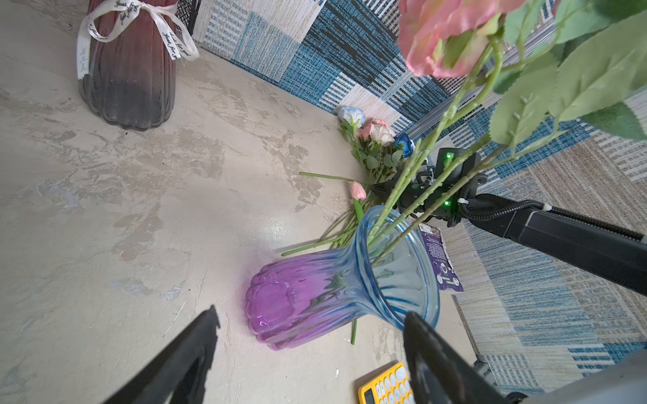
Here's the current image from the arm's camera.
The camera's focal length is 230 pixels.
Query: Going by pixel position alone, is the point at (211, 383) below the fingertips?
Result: yes
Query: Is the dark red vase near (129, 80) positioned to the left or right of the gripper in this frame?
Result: left
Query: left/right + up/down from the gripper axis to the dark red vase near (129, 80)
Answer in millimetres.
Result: left: 209 millimetres / up: 82 millimetres
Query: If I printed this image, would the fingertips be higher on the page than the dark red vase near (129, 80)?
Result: no
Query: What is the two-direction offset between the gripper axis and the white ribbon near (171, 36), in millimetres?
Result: left: 140 millimetres / up: 120 millimetres
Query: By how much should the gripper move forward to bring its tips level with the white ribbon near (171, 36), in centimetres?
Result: 21.7 centimetres
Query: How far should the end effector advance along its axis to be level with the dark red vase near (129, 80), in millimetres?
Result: 236 millimetres
